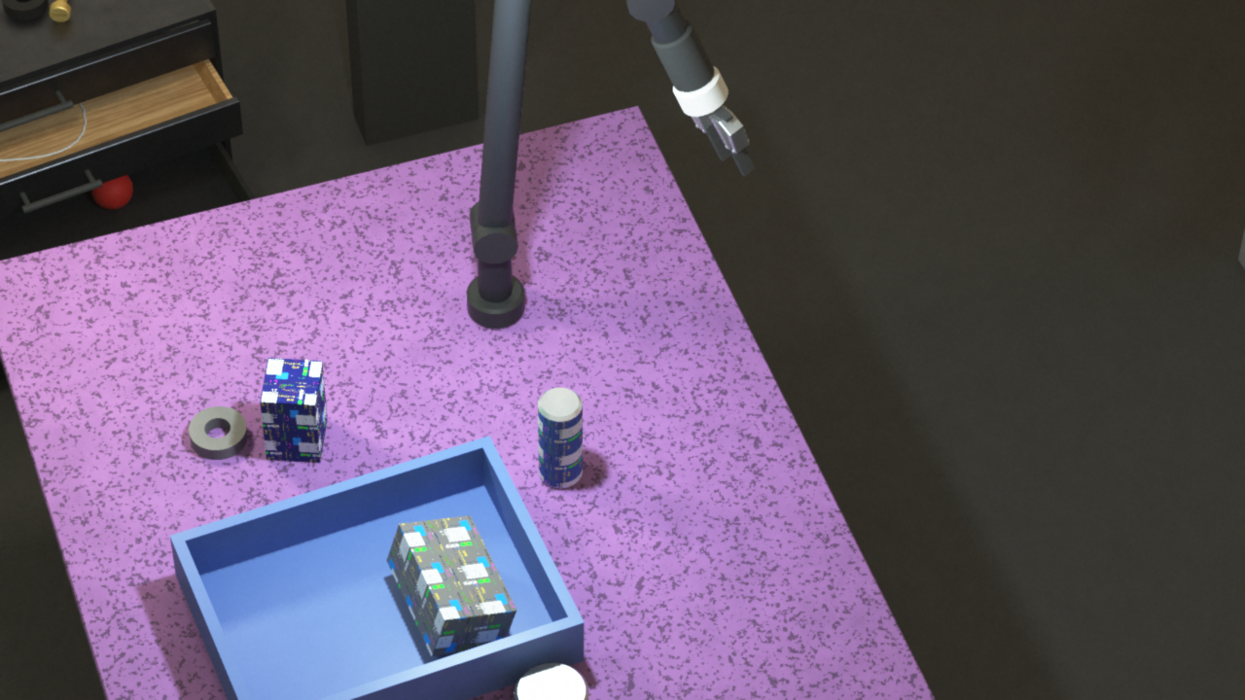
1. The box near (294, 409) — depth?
about 13.5 feet
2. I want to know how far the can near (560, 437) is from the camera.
about 13.4 feet
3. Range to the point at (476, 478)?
about 13.6 feet
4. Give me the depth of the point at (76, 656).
about 15.6 feet
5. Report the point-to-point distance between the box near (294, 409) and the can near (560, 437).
about 1.1 feet
